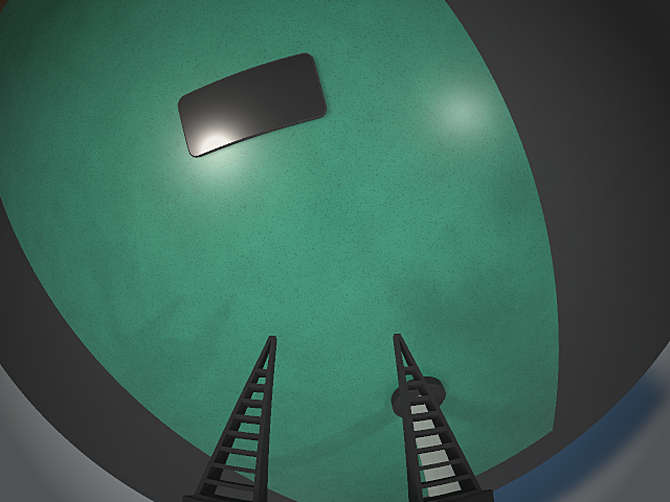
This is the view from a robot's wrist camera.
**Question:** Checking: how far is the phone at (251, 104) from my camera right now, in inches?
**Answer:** The depth is 9.4 inches.

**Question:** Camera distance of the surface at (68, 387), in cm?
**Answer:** Estimated at 126.2 centimeters.

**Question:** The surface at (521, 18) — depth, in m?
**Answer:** It's 0.648 meters away.

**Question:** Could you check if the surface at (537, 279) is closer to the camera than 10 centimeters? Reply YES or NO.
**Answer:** NO

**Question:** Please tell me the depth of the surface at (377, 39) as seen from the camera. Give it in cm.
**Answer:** I'd say 22.5 centimeters.

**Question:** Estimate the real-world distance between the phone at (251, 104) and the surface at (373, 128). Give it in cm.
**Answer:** Roughly 12.6 centimeters in a straight line.

